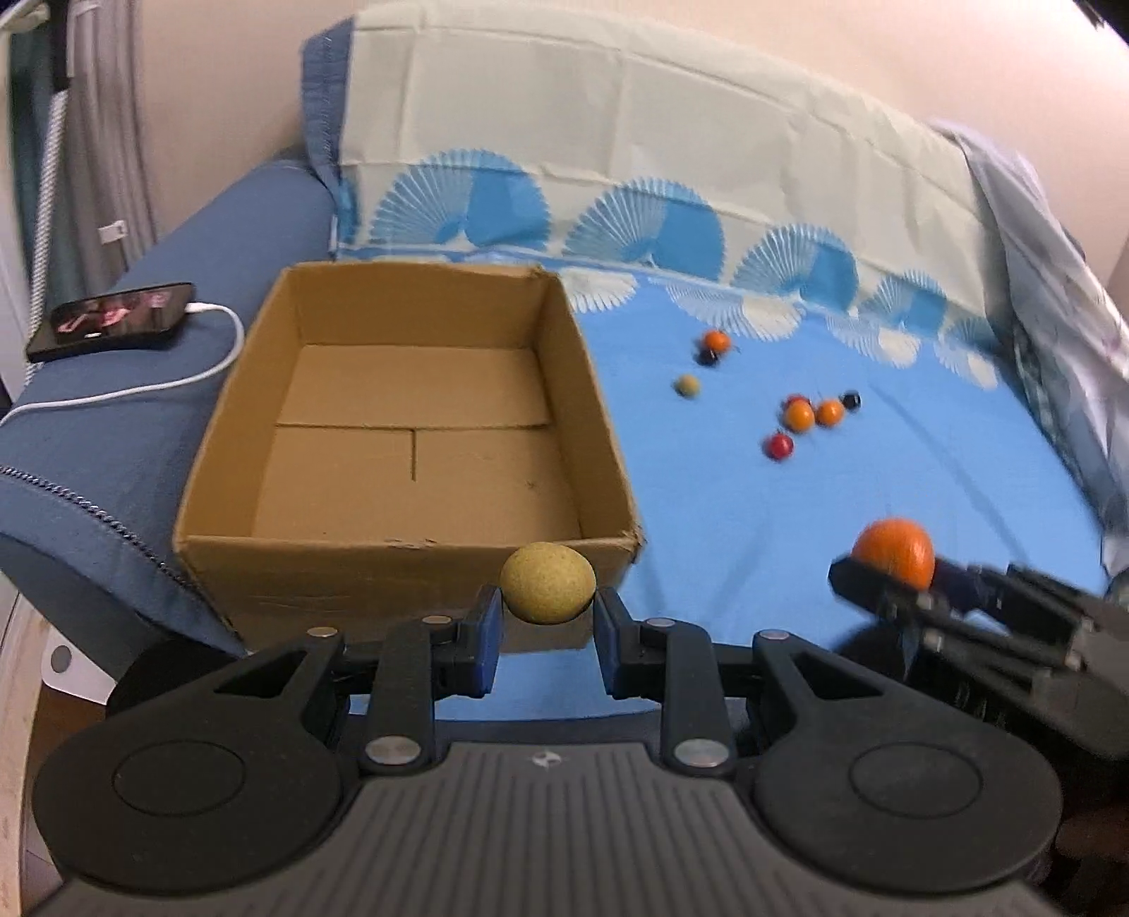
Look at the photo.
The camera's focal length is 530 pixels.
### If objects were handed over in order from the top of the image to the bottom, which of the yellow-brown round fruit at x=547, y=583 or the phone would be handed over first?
the phone

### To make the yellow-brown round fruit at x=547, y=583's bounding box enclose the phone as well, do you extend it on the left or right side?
left

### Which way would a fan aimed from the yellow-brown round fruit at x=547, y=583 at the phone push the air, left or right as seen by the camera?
left

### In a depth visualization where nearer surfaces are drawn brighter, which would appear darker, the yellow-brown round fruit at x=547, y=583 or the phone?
the phone

